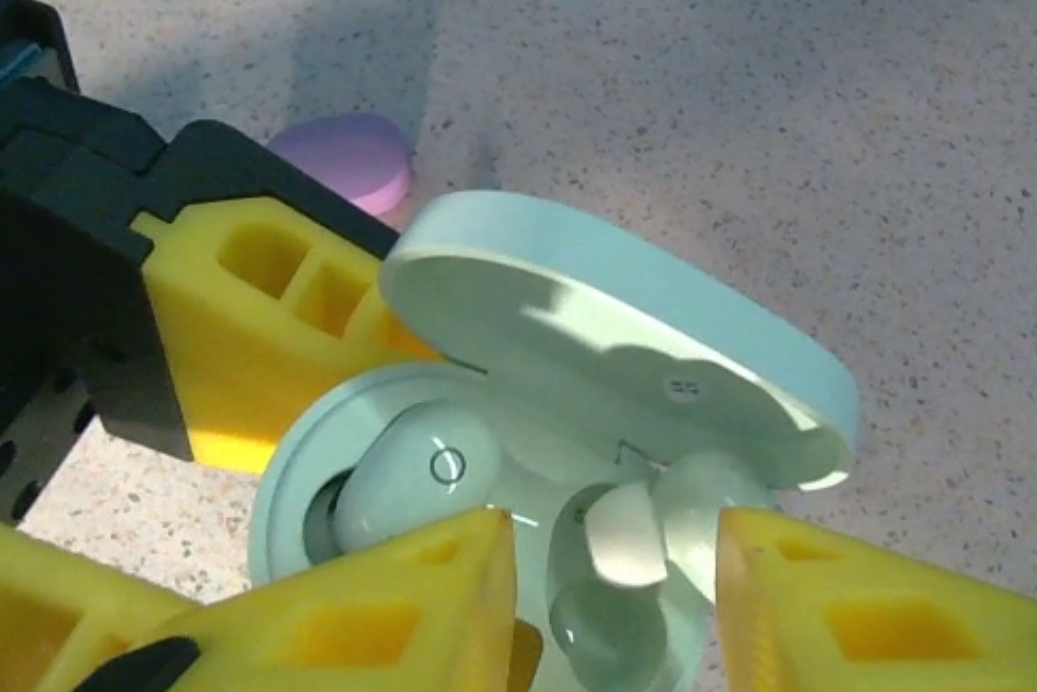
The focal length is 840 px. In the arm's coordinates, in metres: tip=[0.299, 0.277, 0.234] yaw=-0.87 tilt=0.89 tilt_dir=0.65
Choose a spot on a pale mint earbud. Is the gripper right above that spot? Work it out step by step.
Pale mint earbud: pixel (433, 467)
Going straight down, the gripper lands at: (610, 556)
Offset right in the picture ≈ -0.021 m
Offset up in the picture ≈ 0.009 m
Picture right, in the arm's axes = (cos(yaw), sin(yaw)) = (cos(-0.87), sin(-0.87)) = (0.645, -0.764)
Picture up, in the arm's axes = (-sin(yaw), cos(yaw)) = (0.764, 0.645)
Move = offset right × picture right + offset up × picture up = -0.021 × (0.645, -0.764) + 0.009 × (0.764, 0.645) = (-0.007, 0.022) m
New position = tip + move = (0.299, 0.277) + (-0.007, 0.022) = (0.292, 0.299) m
Distance to move = √((-0.007)² + 0.022²) = 0.023 m
Lined up (within 0.02 m)? 0.023 ≥ 0.02, so no
